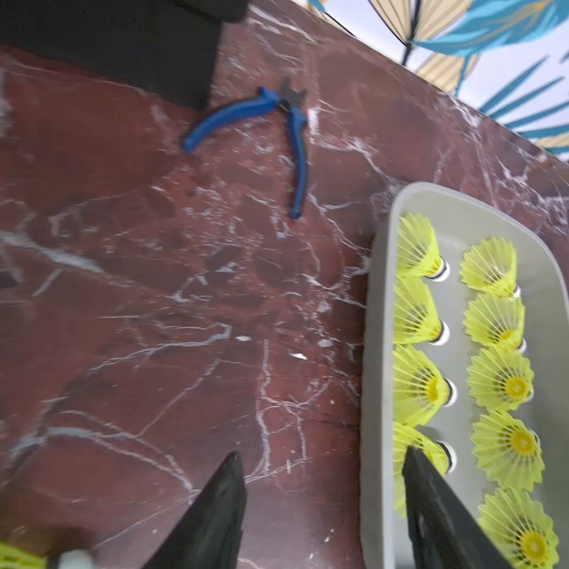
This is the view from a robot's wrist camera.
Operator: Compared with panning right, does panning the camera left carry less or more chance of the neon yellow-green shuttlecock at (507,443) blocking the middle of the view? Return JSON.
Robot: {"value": "less"}
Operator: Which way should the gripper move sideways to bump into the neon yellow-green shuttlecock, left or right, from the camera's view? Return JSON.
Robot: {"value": "right"}
